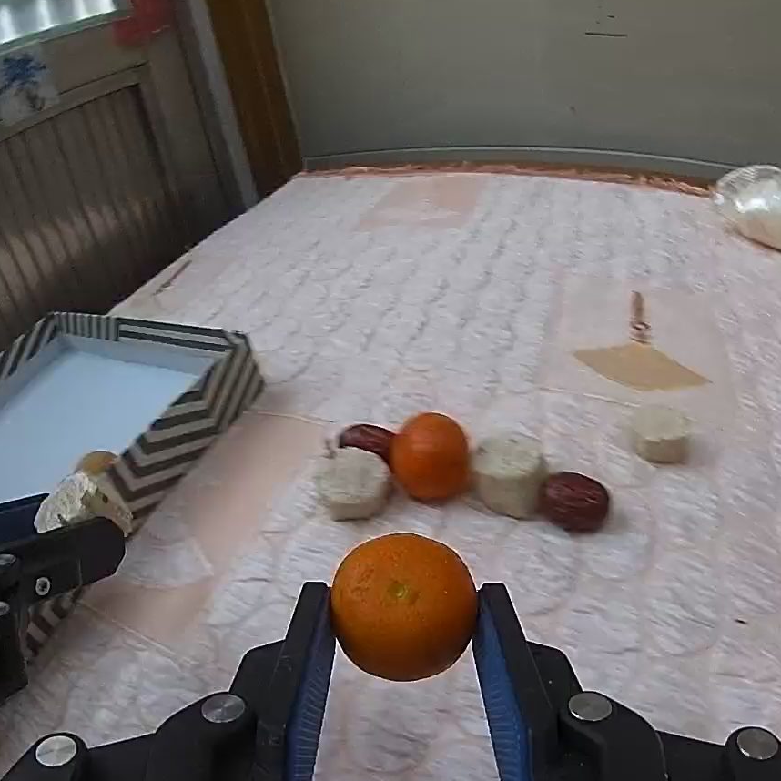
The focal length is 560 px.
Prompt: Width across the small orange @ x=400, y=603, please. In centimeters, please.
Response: 3.0

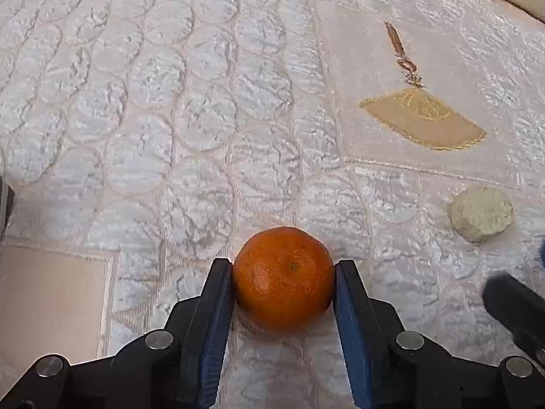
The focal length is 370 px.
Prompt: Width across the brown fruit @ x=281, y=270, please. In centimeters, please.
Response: 3.1

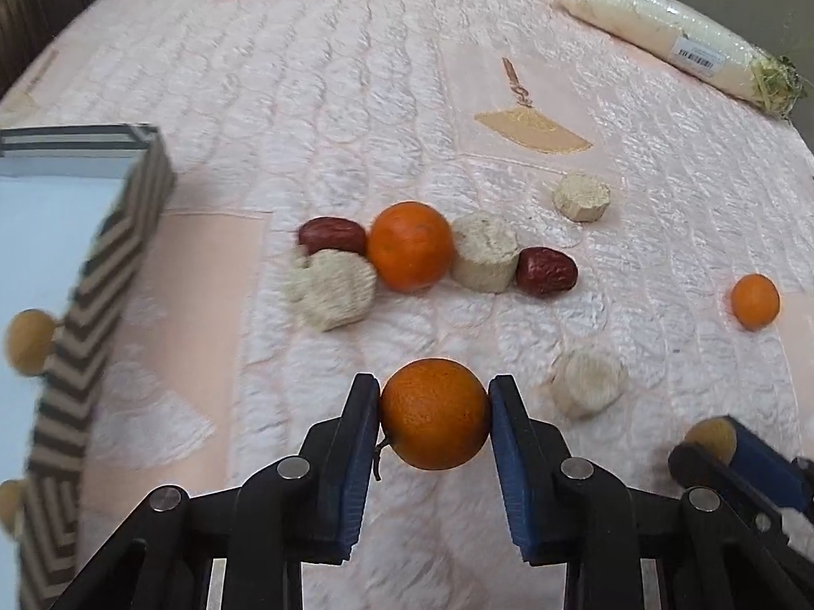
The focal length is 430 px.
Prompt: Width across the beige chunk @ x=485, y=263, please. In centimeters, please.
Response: 2.5

